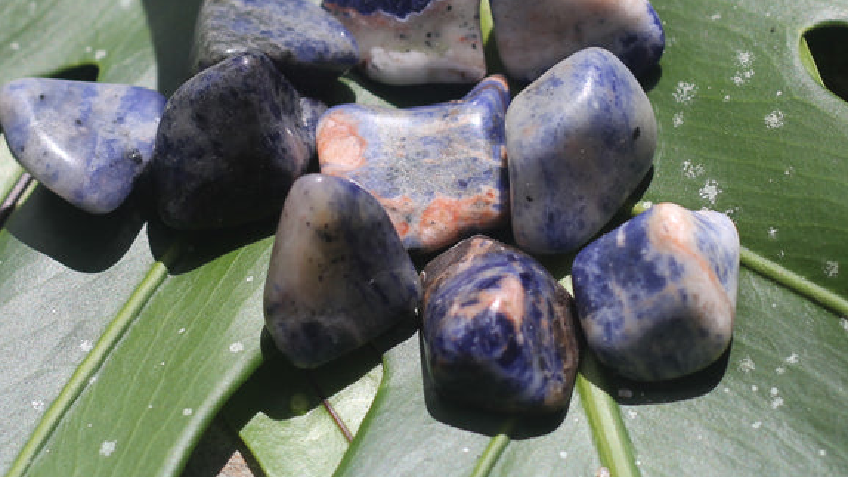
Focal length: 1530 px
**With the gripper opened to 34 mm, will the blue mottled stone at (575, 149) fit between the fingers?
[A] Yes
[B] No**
A

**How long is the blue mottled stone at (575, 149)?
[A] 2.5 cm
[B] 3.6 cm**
A

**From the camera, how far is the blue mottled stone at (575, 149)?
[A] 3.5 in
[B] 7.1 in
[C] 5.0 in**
B

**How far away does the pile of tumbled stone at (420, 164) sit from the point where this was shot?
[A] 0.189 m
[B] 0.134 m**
A

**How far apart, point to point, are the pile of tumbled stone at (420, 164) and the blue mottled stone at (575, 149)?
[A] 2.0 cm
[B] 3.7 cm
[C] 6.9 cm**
A

